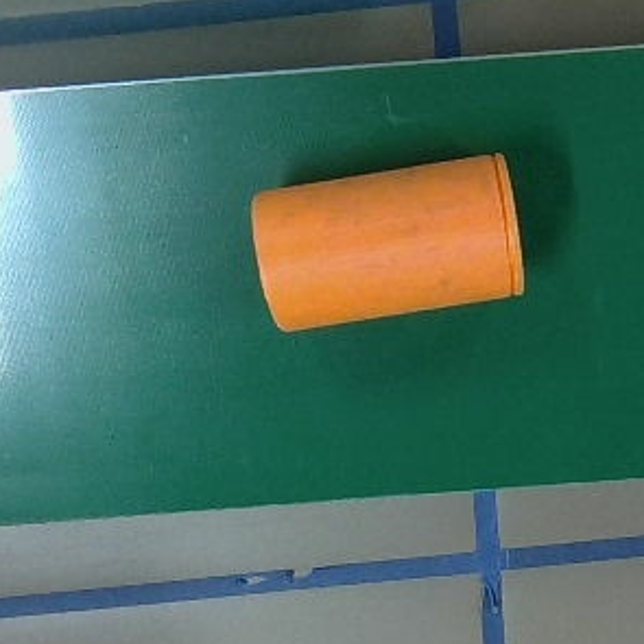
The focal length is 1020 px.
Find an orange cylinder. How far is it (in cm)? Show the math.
Location: (422, 236)
Endpoints: (258, 263), (517, 223)
Span in pixels = sqrt((517 - 258)^2 + (263 - 223)^2) = 262 px
Physical span ≈ 8.2 cm
Depth = focal length * physical span / span in pixels = 1020 * 8.2 / 262 = 31.9 cm
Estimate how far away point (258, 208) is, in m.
0.320
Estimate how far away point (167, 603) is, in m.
0.456
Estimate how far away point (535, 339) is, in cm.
35.5
